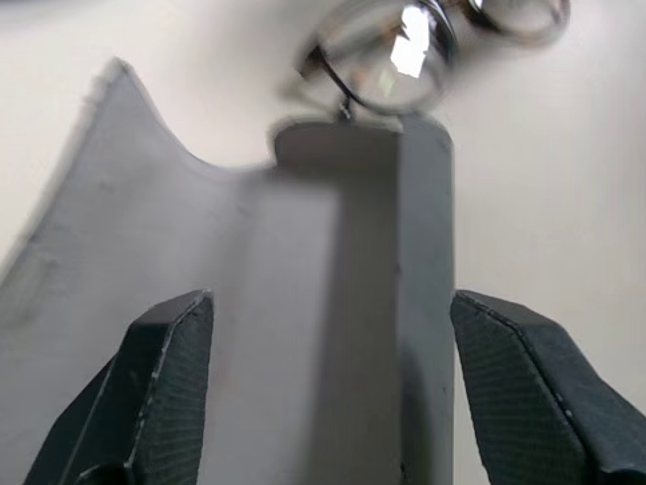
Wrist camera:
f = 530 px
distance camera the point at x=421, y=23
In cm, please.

Around 21.4 cm

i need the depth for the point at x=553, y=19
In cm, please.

Around 21.2 cm

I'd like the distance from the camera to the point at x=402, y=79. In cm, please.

Around 19.9 cm

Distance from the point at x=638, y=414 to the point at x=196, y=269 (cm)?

Around 11.8 cm

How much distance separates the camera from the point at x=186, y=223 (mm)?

Around 165 mm

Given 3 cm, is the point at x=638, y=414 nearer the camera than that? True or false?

False

